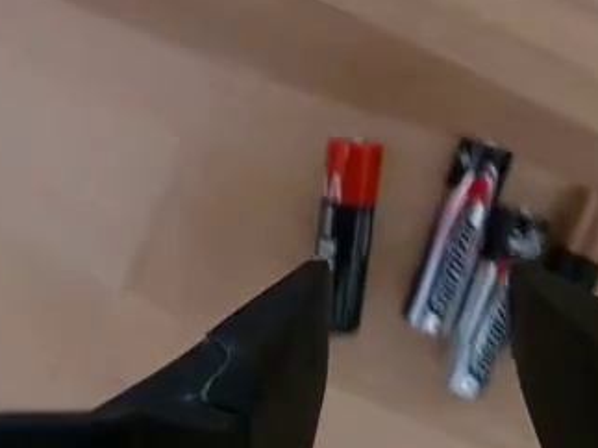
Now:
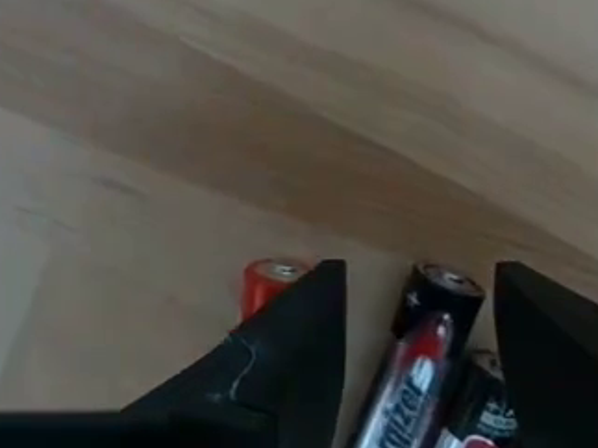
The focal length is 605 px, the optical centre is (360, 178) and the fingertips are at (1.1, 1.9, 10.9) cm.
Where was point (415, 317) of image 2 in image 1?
[464, 171]
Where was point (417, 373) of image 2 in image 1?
[471, 212]
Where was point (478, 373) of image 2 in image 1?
[511, 212]
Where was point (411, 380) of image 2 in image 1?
[466, 218]
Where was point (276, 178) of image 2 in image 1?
[346, 76]
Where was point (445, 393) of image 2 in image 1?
[487, 231]
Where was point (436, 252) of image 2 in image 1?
[472, 129]
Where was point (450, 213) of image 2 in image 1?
[482, 98]
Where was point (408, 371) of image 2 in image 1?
[463, 211]
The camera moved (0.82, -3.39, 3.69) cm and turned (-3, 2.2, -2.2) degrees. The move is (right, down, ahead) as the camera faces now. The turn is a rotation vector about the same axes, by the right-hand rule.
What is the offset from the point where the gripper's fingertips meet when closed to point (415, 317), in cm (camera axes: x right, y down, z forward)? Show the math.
Match in image 1: (464, 171)
Lens distortion: small
Corrected for the turn = (464, 171) rotated by (3, -2.2, 2.2) degrees = (441, 143)
Disparity in y = 143 - 317 = -174 px
Pixels from centre = 143 - 178 = -35 px
Depth = (focal length × move down - pixels from centre × move ahead) / disparity = (605 × (-3.39) - (-35) × 3.69) / (-174) = (-2050.95 - (-129.15)) / (-174) = -1921.8 / (-174) = 11.0 cm
Right of the camera = (x - centre x) × depth / focal length = (415 - 360) × 11.0 / 605 = 1.0 cm
Down from the camera = (y - centre y) × depth / focal length = (317 - 178) × 11.0 / 605 = 2.5 cm
From the fingertips = (right, down, depth) - fingertips = (1.0, 2.5, 11.0) - (1.1, 1.9, 10.9) = (-0.1, 0.6, 0.1) cm
Is that point where the fingertips would close? yes
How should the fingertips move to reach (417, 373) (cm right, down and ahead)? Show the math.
Match in image 1: (471, 212)
Lens distortion: small
Corrected for the turn = (471, 212) rotated by (3, -2.2, 2.2) degrees = (446, 184)
Disparity in y = 184 - 373 = -189 px
Pixels from centre = 184 - 178 = 6 px
Depth = (focal length × move down - pixels from centre × move ahead) / disparity = (605 × (-3.39) - 6 × 3.69) / (-189) = (-2050.95 - 22.14) / (-189) = -2073.09 / (-189) = 11.0 cm
Right of the camera = (x - centre x) × depth / focal length = (417 - 360) × 11.0 / 605 = 1.0 cm
Down from the camera = (y - centre y) × depth / focal length = (373 - 178) × 11.0 / 605 = 3.5 cm
From the fingertips = (right, down, depth) - fingertips = (1.0, 3.5, 11.0) - (1.1, 1.9, 10.9) = (-0.1, 1.6, 0.1) cm
Is that point where the fingertips would close? maybe
